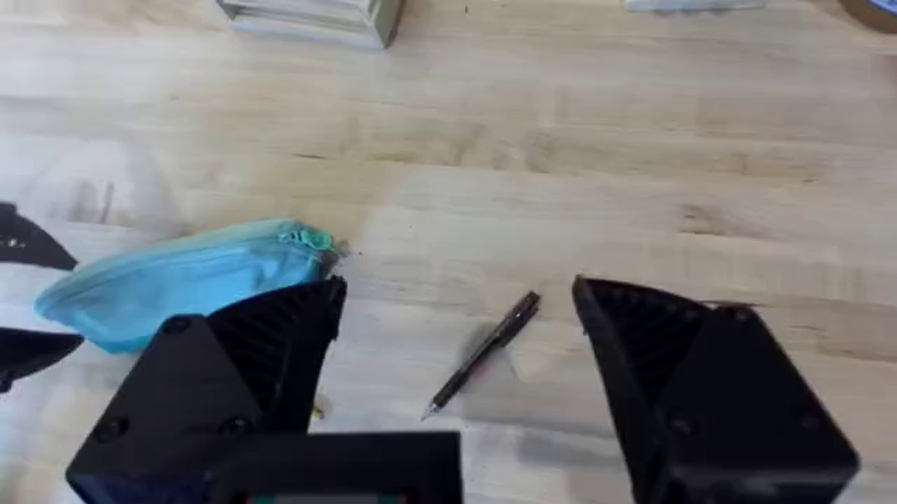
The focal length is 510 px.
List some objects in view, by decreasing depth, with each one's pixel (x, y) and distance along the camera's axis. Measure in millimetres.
1. black pen: [524, 310], 446 mm
2. light blue pencil case: [117, 303], 437 mm

